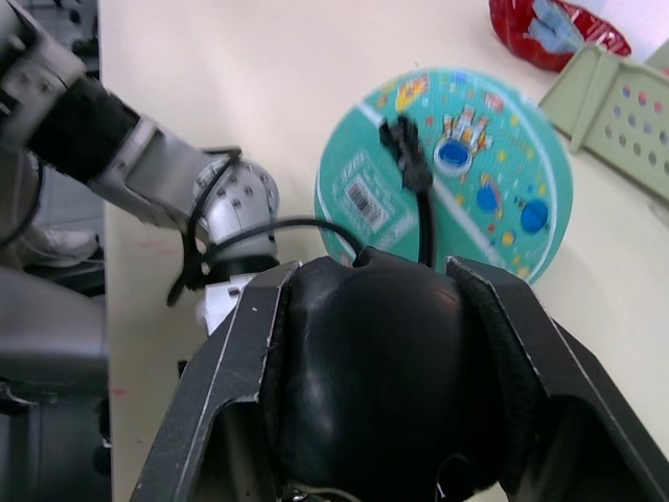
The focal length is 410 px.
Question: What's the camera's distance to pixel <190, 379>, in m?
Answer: Around 0.061m.

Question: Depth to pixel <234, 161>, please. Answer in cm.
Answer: Roughly 27.6cm from the viewpoint.

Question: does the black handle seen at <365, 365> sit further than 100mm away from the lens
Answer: No.

